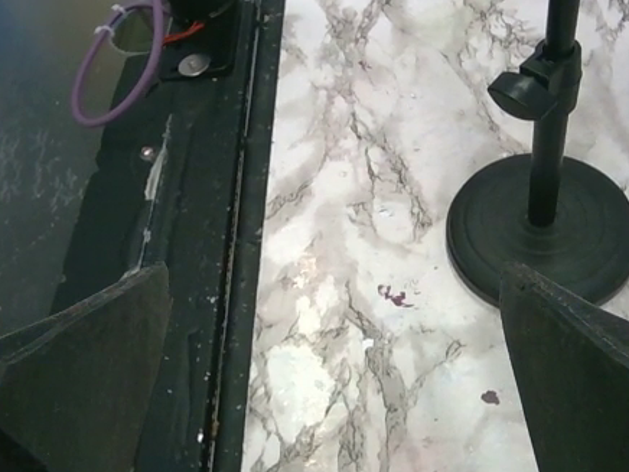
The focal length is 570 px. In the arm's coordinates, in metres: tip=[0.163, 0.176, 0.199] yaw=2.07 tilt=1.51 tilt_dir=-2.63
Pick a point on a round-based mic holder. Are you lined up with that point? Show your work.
Round-based mic holder: pixel (543, 210)
Where the gripper would land, going straight down: (400, 454)
Offset right in the image ≈ 0.093 m
Offset up in the image ≈ 0.120 m
Image right, in the arm's axes = (cos(yaw), sin(yaw)) = (cos(2.07), sin(2.07)) = (-0.479, 0.878)
Image up, in the arm's axes = (-sin(yaw), cos(yaw)) = (-0.878, -0.479)
Move = offset right × image right + offset up × image up = 0.093 × (-0.479, 0.878) + 0.120 × (-0.878, -0.479) = (-0.150, 0.024) m
Goal = tip + move = (0.163, 0.176) + (-0.150, 0.024) = (0.013, 0.200) m
Length of the move = √((-0.150)² + 0.024²) = 0.152 m
Lined up (within 0.02 m)? 0.152 ≥ 0.02, so no
